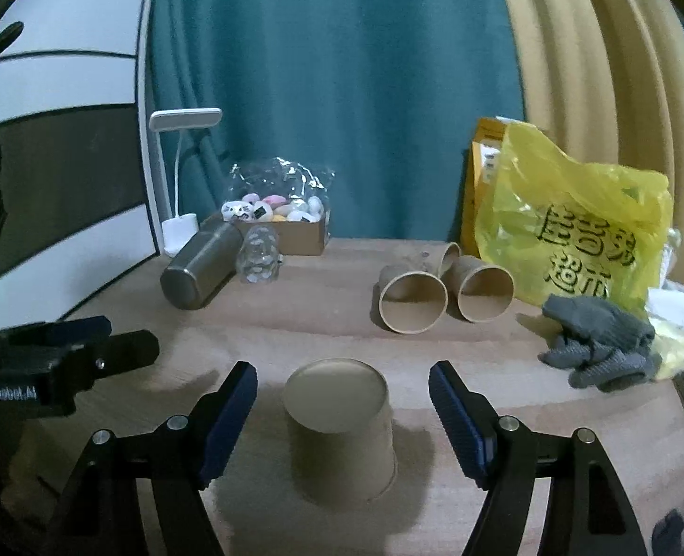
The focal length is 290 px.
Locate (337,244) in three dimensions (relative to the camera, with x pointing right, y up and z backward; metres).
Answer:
(-0.010, 0.068, -0.595)

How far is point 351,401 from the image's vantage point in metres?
0.13

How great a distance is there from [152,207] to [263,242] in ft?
1.22

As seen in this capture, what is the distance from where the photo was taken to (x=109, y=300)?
1.328 feet

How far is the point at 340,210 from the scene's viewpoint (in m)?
0.63

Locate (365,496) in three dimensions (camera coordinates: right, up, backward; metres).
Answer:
(0.014, -0.134, -0.142)

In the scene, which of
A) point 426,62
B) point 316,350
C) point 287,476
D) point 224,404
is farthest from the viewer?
point 426,62

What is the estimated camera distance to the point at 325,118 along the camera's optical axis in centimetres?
54.1

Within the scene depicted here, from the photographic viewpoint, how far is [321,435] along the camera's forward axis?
11.6 centimetres

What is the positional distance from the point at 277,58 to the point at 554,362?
69.5 centimetres

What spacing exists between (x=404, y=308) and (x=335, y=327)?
9.0cm

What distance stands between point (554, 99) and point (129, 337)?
755 millimetres

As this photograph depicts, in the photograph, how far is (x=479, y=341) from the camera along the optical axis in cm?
28.7

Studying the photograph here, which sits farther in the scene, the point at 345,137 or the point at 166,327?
the point at 345,137

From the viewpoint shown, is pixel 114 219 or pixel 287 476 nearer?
pixel 287 476

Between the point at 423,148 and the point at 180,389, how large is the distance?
21.76 inches

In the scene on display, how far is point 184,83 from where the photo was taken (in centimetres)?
46.6

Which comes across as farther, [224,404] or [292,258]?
[292,258]

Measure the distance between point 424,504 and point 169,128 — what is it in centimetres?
66.5

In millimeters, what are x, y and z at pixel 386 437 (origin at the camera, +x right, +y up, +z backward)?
(23, -82, -132)

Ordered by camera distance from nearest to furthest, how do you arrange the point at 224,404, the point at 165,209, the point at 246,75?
the point at 224,404 → the point at 246,75 → the point at 165,209

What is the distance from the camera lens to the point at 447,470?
0.16 meters

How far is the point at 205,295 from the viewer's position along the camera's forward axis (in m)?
0.37
